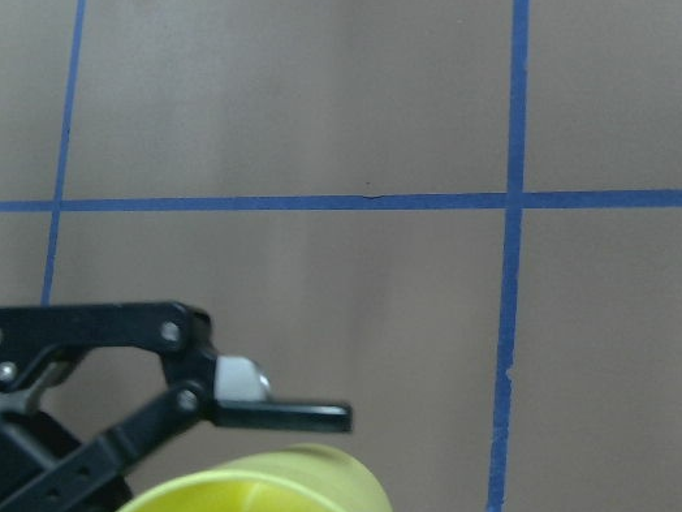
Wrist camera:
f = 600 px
What is the distance between the camera and the spot at pixel (207, 85)? Reply in plain English.
=> Depth: 18.9 in.
I want to know how far the spot at pixel (40, 12) is from the spot at pixel (271, 211). Reply in plain English.
=> Looks like 13.3 in.
Which is nearer to us in this shot, the spot at pixel (46, 77) or the spot at pixel (568, 272)? Reply in plain English.
=> I'd say the spot at pixel (568, 272).
